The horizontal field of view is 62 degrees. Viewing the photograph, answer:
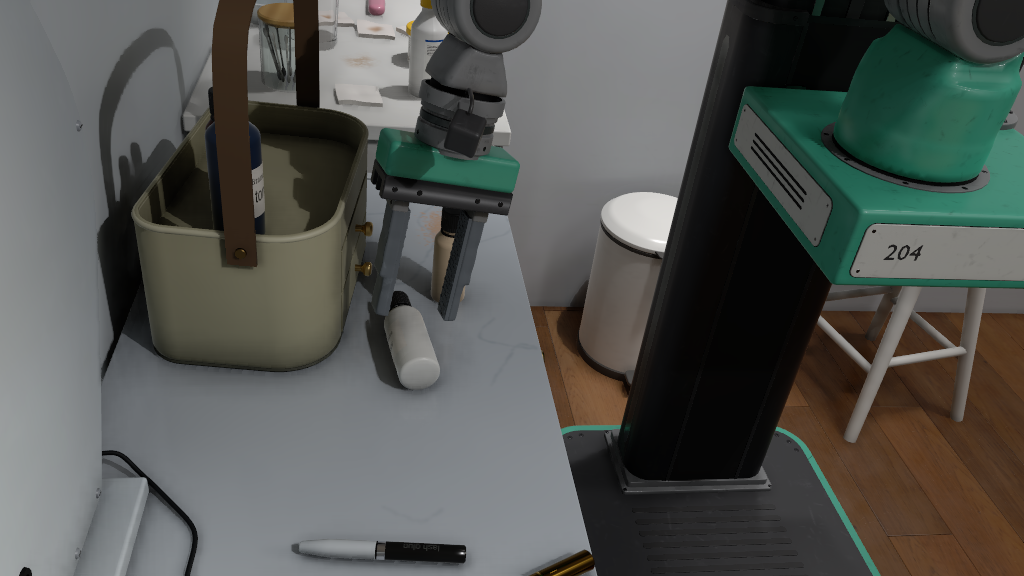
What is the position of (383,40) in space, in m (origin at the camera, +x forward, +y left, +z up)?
(1.321, 0.197, 0.380)

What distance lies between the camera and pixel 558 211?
202.5 centimetres

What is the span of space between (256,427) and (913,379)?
184.8 cm

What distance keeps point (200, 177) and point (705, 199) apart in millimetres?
601

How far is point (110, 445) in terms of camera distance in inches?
25.76

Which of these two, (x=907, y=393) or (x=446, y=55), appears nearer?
(x=446, y=55)

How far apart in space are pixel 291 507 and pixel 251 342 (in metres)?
0.161

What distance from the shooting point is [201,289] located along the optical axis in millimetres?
693

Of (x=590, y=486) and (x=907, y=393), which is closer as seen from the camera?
(x=590, y=486)

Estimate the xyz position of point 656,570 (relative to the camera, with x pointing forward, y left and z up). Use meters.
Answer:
(1.226, -0.206, -0.403)

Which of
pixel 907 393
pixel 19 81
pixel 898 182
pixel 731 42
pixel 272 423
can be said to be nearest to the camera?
pixel 19 81

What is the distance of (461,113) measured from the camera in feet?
2.048

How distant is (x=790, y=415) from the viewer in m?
1.937

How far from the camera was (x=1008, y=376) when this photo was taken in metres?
2.156

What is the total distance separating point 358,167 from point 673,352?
58.7cm

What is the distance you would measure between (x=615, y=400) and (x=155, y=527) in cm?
140.1

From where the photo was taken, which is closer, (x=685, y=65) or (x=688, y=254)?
(x=688, y=254)

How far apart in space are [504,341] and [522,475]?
170 millimetres

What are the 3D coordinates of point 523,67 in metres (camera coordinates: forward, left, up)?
(1.812, -0.024, 0.465)

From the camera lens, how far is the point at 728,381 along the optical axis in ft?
4.082

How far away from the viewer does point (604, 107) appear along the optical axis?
6.195 ft

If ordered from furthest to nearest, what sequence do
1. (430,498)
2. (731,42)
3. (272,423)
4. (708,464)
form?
(708,464) > (731,42) > (272,423) > (430,498)

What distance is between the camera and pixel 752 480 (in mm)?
1373
